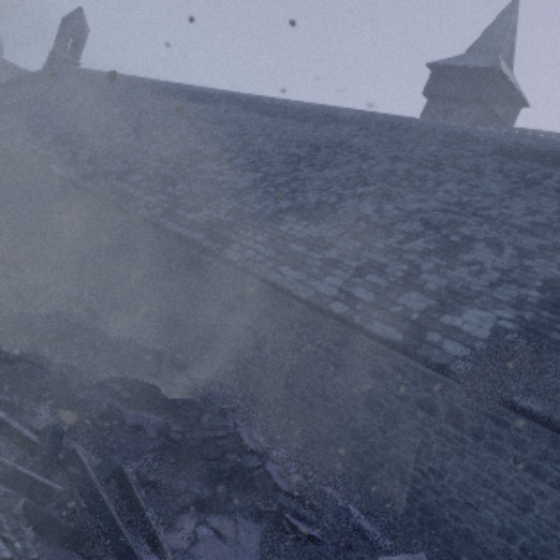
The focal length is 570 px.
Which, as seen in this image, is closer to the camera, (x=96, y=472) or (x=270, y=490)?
(x=96, y=472)

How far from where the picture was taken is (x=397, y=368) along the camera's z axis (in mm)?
11102

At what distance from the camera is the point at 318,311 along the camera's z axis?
12457 millimetres

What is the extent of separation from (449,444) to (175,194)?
39.6 feet

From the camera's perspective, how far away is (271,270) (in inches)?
548

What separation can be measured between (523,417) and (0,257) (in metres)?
14.2

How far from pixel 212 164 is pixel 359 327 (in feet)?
35.1

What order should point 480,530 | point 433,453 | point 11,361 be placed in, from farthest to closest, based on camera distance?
point 433,453, point 480,530, point 11,361

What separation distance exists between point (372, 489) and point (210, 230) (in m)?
8.39

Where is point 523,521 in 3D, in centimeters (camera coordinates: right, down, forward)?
(379, 381, 911)

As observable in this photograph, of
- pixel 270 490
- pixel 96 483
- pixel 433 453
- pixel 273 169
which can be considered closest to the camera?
pixel 96 483

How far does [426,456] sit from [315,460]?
201 cm

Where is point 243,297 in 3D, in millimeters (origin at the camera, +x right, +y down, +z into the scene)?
(-958, 449, 14331)

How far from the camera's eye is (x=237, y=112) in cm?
2516

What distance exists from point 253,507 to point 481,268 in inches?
293

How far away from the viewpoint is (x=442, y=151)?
17595mm

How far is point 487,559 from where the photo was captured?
9.33m

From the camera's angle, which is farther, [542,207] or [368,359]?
[542,207]

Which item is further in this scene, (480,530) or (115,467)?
(480,530)

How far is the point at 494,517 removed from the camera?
939cm

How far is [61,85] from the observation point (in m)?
35.4

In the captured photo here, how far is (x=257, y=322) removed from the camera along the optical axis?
13824mm

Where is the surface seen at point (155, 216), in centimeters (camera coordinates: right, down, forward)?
(-389, -194, 1759)
